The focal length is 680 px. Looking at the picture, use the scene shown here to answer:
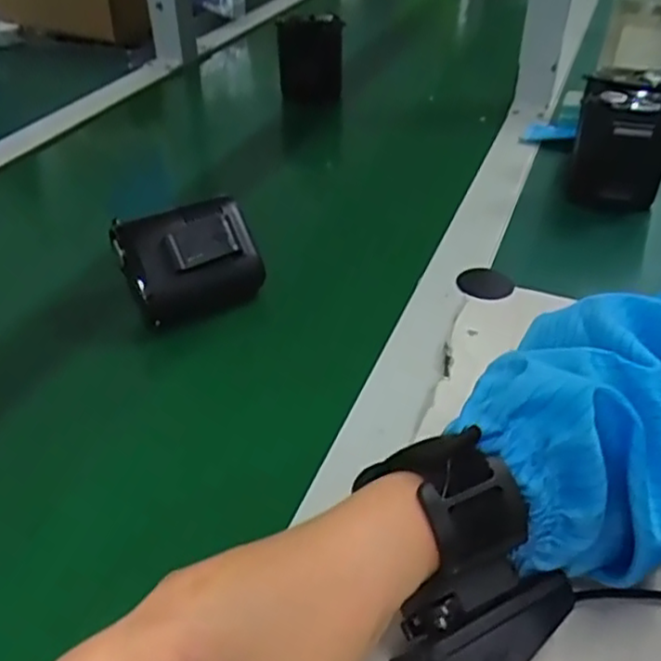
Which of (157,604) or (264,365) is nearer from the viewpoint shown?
(157,604)

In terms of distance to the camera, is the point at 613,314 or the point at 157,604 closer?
the point at 157,604

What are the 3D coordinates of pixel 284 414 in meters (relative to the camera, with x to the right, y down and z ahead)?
(-0.032, 0.058, 0.471)

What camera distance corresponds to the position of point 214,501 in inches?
19.62

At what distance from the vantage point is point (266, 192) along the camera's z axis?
1.189 m

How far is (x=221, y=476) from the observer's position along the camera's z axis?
0.493m

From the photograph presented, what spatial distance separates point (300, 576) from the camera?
0.200m

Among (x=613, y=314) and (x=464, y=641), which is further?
(x=613, y=314)

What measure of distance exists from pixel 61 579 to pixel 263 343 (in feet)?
0.802

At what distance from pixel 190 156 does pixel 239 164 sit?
0.115 meters

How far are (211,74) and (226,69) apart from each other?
0.169 feet

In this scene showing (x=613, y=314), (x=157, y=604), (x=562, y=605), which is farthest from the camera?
(x=613, y=314)

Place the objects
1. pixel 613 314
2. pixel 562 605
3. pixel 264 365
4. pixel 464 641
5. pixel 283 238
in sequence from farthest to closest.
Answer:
pixel 283 238 > pixel 264 365 > pixel 613 314 > pixel 562 605 > pixel 464 641

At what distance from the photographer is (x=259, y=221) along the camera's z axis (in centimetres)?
127.3

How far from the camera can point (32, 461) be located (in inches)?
19.99

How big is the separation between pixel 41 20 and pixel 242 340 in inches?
29.28

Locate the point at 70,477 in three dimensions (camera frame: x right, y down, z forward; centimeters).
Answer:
(-19.3, 10.9, 50.7)

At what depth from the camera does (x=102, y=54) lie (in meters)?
0.881

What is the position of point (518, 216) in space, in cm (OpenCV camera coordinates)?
(16.0, -9.7, 58.1)

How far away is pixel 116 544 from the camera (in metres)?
0.514

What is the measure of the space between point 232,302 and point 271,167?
2.368 feet

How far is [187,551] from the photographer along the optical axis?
0.511 metres

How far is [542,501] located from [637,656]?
85mm
